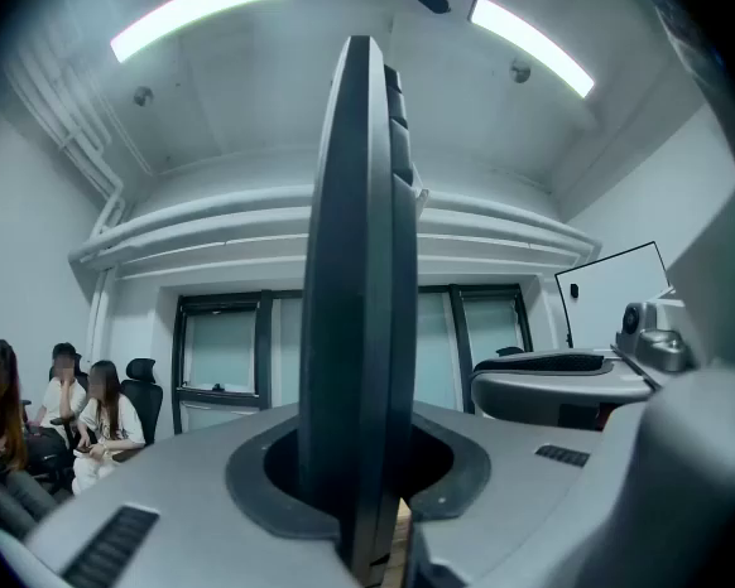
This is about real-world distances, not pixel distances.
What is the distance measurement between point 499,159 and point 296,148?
7.481ft

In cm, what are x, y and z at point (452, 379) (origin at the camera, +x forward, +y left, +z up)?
(150.5, -75.0, -73.6)

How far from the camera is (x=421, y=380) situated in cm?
147.6

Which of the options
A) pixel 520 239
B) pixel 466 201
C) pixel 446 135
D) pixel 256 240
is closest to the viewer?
pixel 466 201

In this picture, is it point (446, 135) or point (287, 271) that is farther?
point (446, 135)

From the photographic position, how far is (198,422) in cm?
110.8

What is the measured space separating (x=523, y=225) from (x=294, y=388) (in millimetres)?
2275

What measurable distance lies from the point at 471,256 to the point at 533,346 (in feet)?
3.79

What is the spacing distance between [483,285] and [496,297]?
0.742 ft

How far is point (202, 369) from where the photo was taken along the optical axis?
127.2cm

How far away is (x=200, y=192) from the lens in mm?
1314

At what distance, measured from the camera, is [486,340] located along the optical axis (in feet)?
5.34

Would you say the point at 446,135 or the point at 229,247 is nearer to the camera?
the point at 229,247

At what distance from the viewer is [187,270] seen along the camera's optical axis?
118.2 centimetres

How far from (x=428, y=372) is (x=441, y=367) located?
4.95 inches

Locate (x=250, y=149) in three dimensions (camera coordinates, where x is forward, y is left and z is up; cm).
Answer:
(144.0, 111.7, 143.7)

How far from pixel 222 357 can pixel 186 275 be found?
750 mm

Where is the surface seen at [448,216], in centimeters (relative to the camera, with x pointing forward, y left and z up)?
(117.5, -53.8, 51.5)

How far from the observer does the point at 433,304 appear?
169.1 centimetres

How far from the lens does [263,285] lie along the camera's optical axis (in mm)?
1384

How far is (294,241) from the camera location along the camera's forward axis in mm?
1244

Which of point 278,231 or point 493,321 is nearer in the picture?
point 278,231

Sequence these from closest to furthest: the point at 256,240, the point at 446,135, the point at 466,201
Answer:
the point at 466,201
the point at 256,240
the point at 446,135
